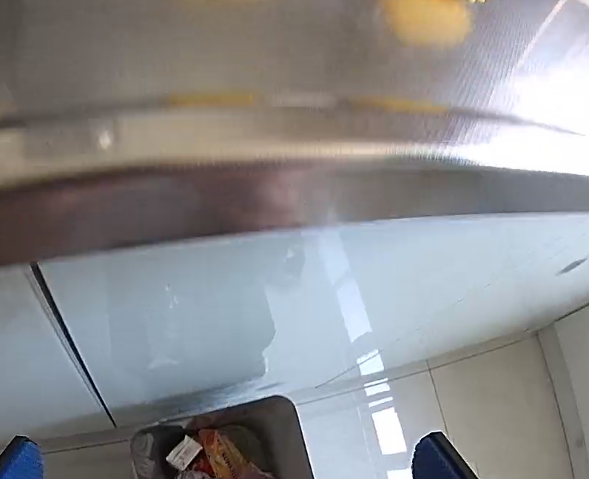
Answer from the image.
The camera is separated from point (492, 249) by 30.9 centimetres.
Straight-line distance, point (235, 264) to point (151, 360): 16.6 centimetres.
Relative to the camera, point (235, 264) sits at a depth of 20.6 centimetres.
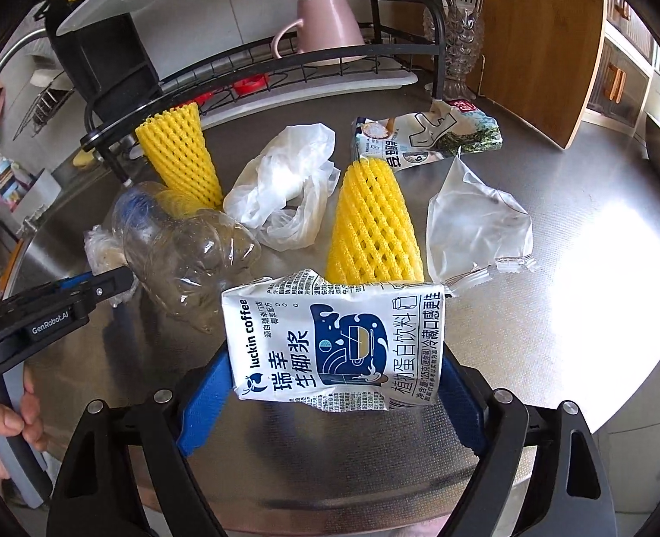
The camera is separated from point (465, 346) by 11.9 centimetres.
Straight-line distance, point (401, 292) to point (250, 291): 5.5 centimetres.
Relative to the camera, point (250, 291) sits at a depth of 9.6 centimetres.
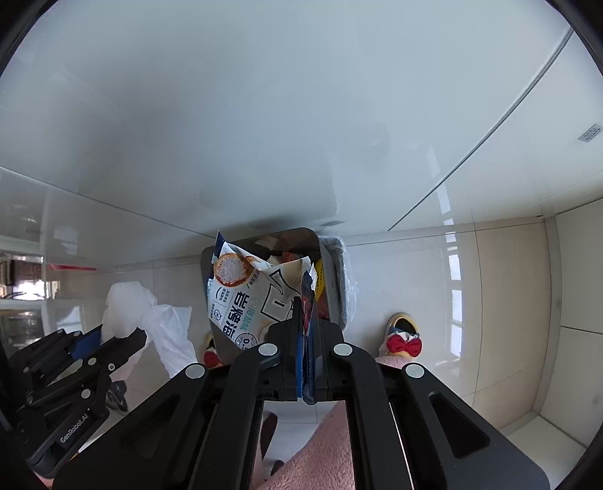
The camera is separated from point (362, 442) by 3.9 centimetres.
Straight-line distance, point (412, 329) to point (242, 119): 65.5 centimetres.
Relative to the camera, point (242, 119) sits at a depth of 11.1 centimetres.
